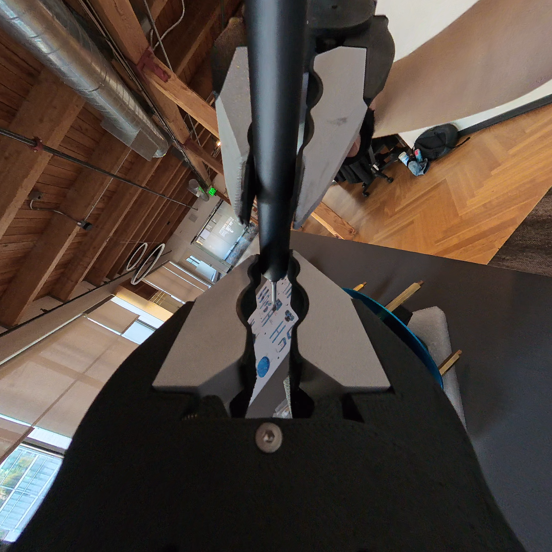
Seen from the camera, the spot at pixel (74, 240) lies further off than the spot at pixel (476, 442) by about 158.3 in.
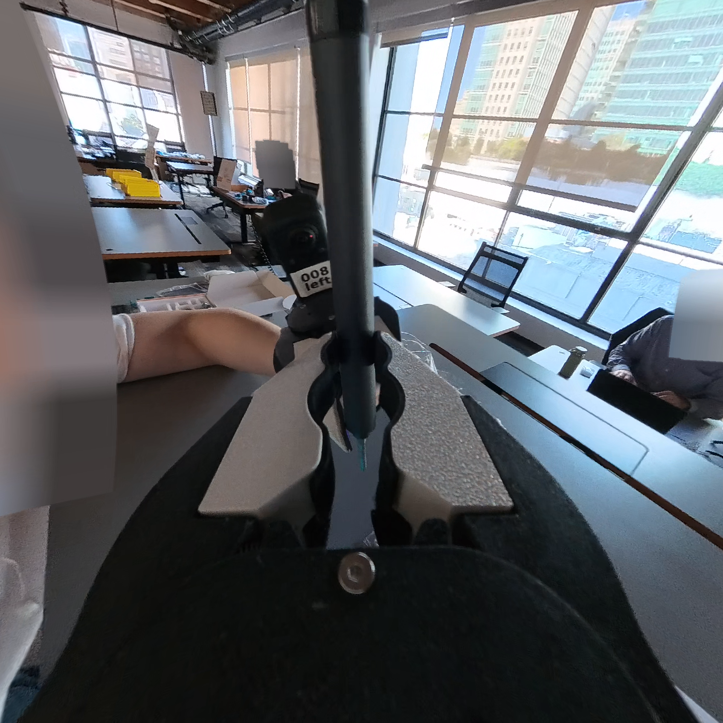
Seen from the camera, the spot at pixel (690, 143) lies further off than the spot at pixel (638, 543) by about 76.2 in.
